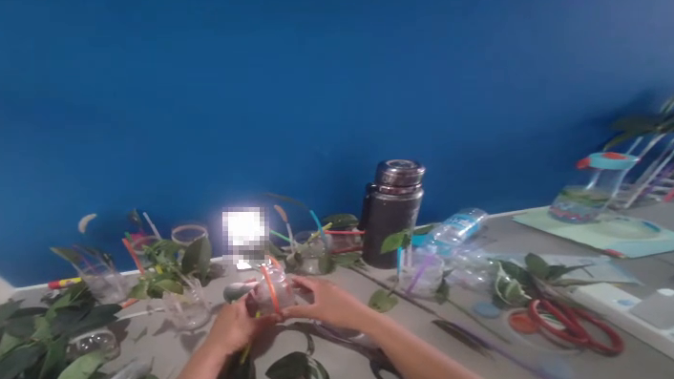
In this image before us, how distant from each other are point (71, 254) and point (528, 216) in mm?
991

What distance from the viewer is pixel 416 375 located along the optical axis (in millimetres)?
330

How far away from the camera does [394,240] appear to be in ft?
1.707

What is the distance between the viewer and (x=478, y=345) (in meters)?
0.438

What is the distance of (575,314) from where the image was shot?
50.3 cm

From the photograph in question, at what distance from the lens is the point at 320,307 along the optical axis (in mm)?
403

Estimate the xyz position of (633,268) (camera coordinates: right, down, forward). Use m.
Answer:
(0.515, 0.199, 0.654)

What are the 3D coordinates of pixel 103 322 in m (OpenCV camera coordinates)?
(-0.351, 0.267, 0.358)

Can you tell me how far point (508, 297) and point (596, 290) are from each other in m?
0.133

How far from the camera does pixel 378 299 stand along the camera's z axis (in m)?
0.510

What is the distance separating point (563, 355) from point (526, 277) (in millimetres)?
188

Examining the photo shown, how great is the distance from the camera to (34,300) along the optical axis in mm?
432

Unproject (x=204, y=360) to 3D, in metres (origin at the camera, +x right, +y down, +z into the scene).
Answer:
(-0.151, 0.267, 0.294)

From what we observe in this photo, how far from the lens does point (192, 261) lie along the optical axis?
0.392 meters

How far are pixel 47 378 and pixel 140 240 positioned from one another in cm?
30.0

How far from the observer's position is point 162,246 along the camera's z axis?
450 millimetres

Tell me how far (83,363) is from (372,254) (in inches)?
20.27
